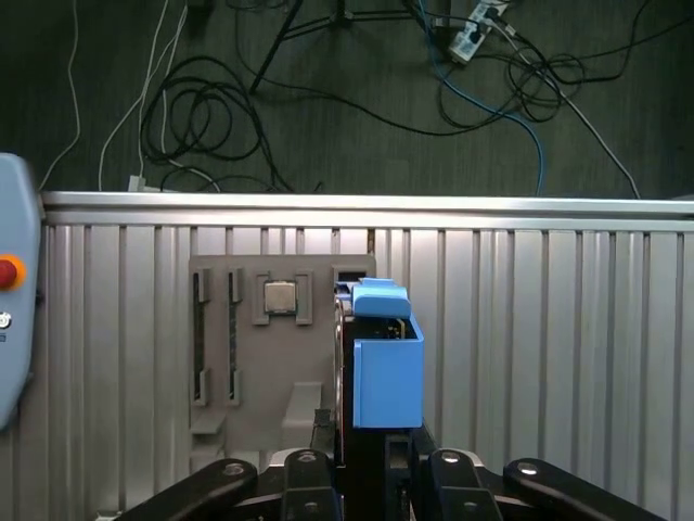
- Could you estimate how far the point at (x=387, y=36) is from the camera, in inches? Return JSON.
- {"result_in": 52.0}
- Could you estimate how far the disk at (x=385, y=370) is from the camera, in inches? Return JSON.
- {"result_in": 4.6}
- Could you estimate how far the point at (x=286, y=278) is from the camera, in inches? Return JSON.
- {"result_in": 18.4}
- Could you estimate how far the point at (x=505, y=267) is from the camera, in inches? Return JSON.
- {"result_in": 19.2}
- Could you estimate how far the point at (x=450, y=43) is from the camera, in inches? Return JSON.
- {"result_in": 51.3}
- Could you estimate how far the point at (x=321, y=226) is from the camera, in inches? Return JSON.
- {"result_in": 19.1}
